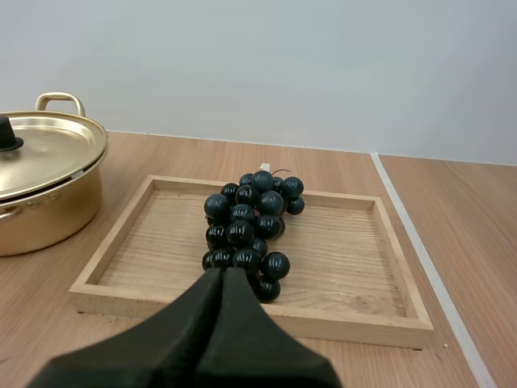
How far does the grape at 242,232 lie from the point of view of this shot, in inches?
I'd say 9.2 inches.
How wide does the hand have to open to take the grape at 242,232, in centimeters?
2.1 centimeters
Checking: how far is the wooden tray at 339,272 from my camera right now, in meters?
Depth: 0.275 meters.
